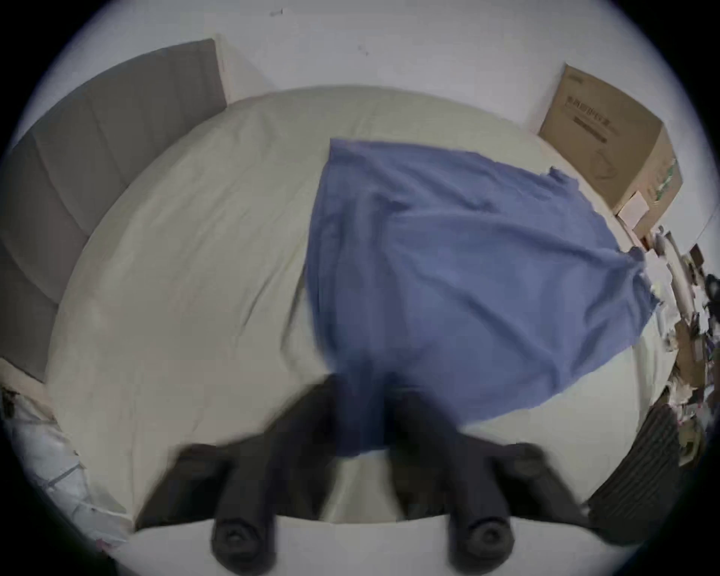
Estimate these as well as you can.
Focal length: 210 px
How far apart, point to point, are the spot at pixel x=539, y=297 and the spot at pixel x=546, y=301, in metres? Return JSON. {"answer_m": 0.008}
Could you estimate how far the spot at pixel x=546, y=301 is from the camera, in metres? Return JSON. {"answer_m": 0.143}
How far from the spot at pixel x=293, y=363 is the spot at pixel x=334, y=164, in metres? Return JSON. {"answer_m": 0.217}
